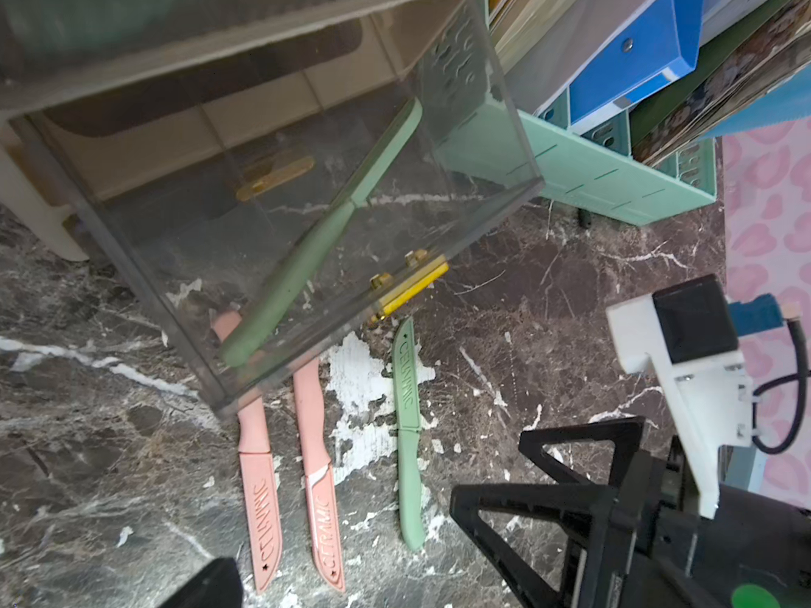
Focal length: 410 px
Query: How far away from the fingertips is the pink knife at (259, 482), in cm? No need to be exact.
Result: 21 cm
Query: Determine the axial distance between the fingertips and the green knife at (405, 338). Give it in cm. No need to be exact.
Result: 23 cm
Query: hmm, the green knife at (405, 338)... left of my hand or right?
Result: left
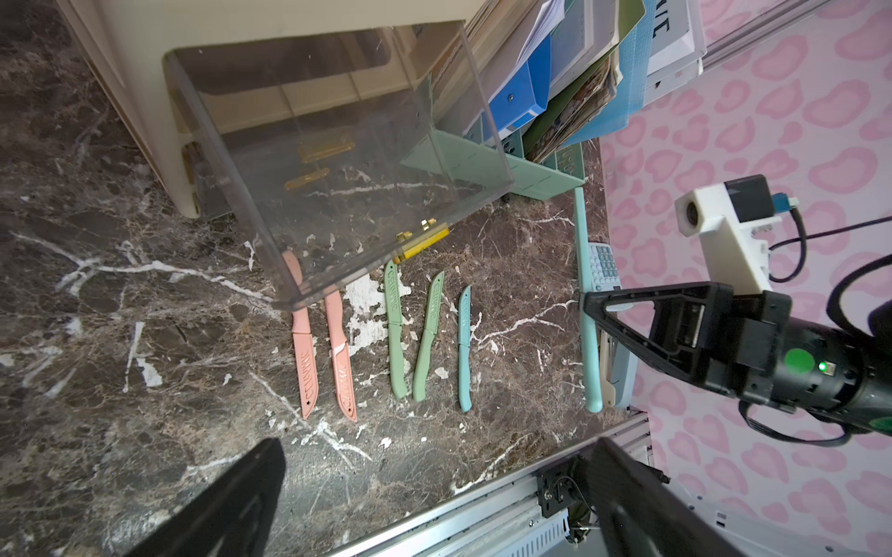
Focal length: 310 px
Query: How far away from the fingertips is the pink knife at (308, 384), in cm? No need to be exact.
Result: 29 cm
Query: Determine the axial distance between the fingertips and the green knife at (432, 320). Give it in cm. No need to be exact.
Result: 30 cm
Query: hmm, the teal knife at (466, 294)... left of my hand or right?
Result: right
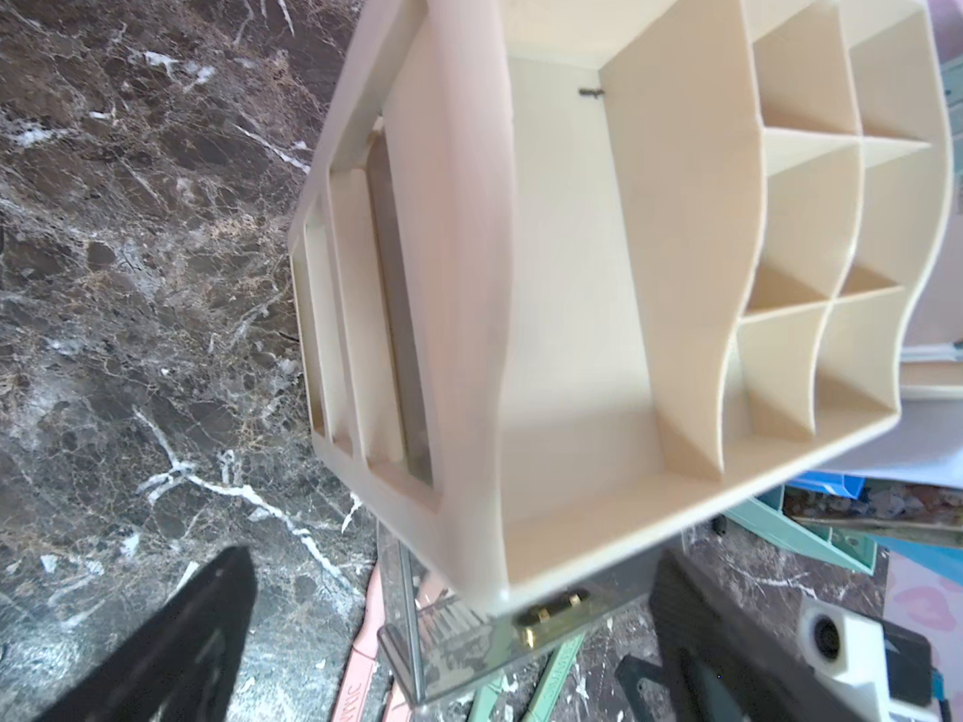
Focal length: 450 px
Query: How far away from the fingertips is the beige organizer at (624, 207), in cm? No need to be exact.
Result: 13 cm
